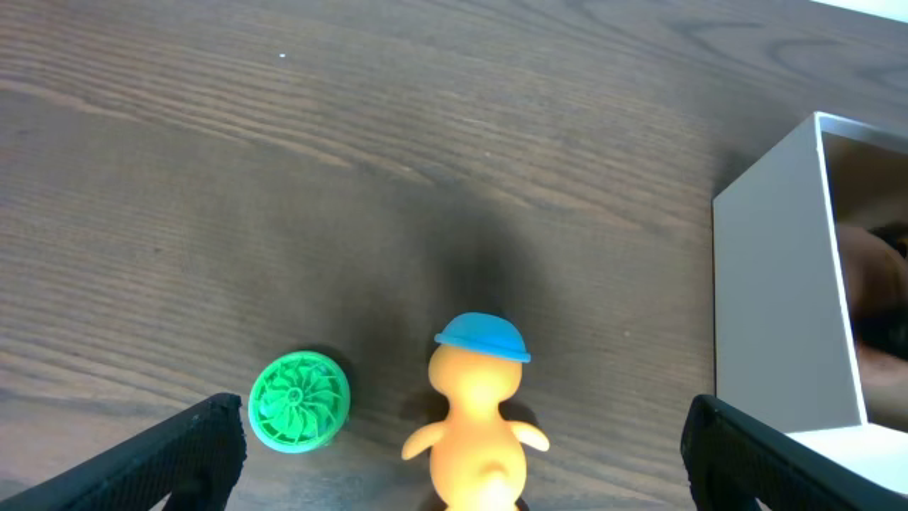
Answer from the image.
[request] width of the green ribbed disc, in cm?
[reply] 5.2
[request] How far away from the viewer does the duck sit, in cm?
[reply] 24.0
